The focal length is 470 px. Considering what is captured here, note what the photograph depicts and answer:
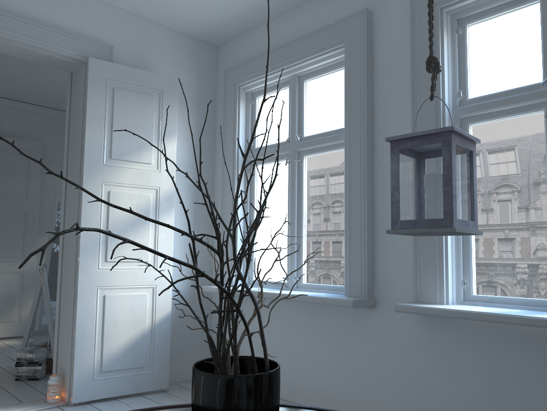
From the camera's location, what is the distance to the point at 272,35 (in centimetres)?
365

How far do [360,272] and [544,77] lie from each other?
1394 mm

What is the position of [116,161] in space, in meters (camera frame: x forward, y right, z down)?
(3.35, -1.11, -0.37)

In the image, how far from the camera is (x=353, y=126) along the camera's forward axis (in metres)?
2.95

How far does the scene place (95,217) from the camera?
3239 mm

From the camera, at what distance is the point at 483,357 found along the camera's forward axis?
2352mm

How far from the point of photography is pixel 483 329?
2.36m

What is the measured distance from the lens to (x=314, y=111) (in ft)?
11.1

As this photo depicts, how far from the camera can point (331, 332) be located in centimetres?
304

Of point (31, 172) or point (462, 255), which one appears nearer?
point (462, 255)

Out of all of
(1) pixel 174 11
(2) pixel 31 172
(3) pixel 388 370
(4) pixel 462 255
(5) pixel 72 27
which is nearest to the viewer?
(4) pixel 462 255

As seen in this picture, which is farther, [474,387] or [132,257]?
[132,257]

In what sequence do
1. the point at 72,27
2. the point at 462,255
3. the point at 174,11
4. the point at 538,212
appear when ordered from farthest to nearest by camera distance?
the point at 174,11 > the point at 72,27 > the point at 462,255 > the point at 538,212

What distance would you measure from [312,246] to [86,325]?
161 cm

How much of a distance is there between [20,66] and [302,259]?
3.48 metres

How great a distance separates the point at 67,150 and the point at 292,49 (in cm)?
180

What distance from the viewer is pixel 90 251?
3.20 metres

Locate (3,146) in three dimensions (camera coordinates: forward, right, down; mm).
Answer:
(5571, -3176, -790)

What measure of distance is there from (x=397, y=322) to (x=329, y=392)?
695 mm

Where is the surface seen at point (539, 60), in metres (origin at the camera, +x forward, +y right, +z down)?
(2.34, 1.31, -0.76)

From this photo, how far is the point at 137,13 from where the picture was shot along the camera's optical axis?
3.60 meters

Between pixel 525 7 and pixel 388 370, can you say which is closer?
pixel 525 7

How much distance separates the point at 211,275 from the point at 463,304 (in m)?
2.14
